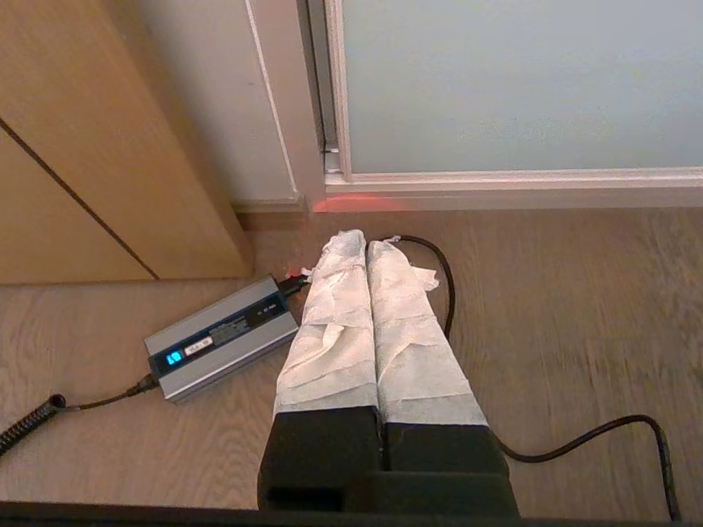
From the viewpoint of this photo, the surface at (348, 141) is 71 cm away.
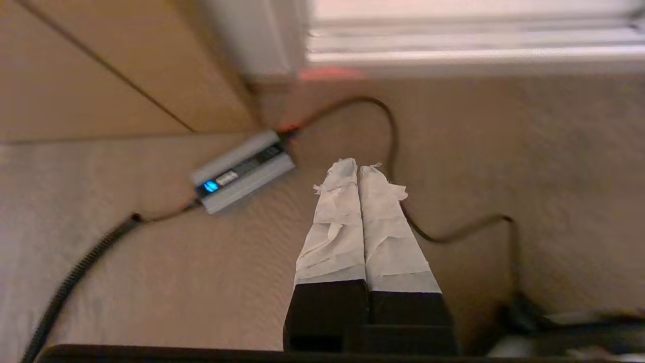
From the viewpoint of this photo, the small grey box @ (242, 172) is 74 cm away.
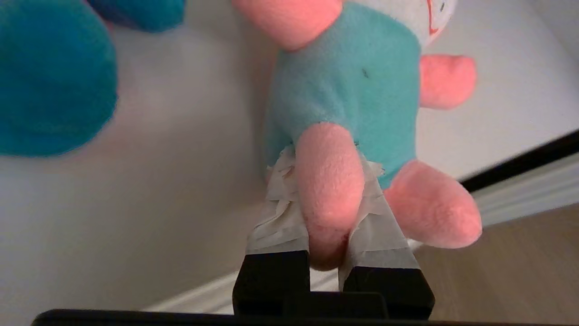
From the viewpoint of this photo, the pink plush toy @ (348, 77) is 15 cm away.
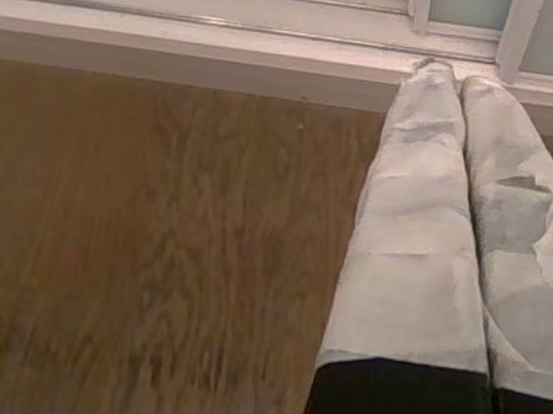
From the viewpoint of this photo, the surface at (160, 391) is 72 cm away.
